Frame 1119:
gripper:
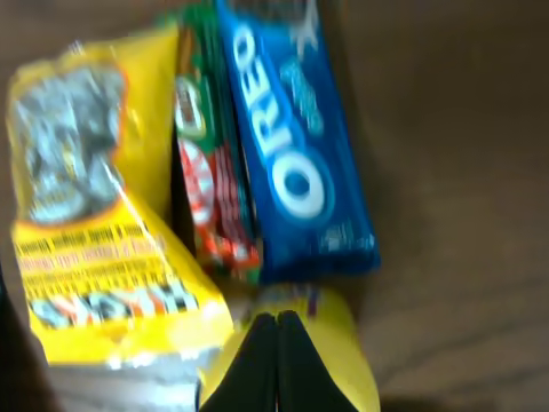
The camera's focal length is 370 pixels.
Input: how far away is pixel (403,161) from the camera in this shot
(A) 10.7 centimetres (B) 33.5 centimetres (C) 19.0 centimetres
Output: C
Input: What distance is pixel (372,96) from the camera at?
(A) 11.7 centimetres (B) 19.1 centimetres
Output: B
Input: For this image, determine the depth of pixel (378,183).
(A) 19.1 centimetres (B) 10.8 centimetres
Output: A
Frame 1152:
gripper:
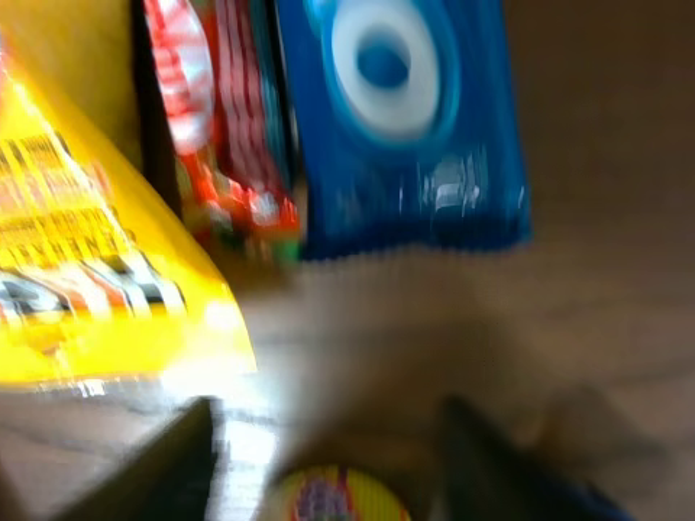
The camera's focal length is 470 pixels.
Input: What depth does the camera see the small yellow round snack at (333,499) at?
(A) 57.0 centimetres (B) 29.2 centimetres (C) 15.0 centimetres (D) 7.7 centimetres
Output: C
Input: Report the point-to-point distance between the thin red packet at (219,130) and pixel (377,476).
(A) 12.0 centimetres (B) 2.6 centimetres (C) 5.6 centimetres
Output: A
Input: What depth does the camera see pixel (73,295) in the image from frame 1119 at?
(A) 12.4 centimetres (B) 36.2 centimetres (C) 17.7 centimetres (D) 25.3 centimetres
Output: C
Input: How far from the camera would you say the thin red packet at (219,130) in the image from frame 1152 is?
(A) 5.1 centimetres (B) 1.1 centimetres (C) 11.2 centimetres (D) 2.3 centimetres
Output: C
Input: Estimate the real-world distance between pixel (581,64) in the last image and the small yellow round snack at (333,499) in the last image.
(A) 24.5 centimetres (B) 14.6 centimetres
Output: B
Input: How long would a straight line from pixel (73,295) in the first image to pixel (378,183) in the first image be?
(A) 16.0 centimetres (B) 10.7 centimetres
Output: A
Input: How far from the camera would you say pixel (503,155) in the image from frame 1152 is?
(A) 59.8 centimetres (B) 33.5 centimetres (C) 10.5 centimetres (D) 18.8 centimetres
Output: C
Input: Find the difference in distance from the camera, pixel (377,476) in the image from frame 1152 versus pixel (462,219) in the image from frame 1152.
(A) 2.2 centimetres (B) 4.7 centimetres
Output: B
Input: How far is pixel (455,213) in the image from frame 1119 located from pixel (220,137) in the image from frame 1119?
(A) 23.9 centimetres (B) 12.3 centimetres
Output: B
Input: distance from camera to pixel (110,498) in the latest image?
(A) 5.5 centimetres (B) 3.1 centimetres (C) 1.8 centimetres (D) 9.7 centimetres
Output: A
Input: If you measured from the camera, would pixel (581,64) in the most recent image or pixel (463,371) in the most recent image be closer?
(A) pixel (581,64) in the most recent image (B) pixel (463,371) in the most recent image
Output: A
